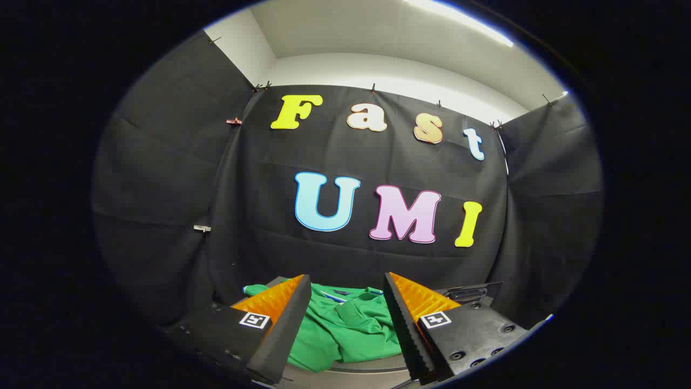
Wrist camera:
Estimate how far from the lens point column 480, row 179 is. 0.892 m
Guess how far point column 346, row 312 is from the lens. 0.215 m
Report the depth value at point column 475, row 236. 0.846 m
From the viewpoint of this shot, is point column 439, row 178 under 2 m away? yes
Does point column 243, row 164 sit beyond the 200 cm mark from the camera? no
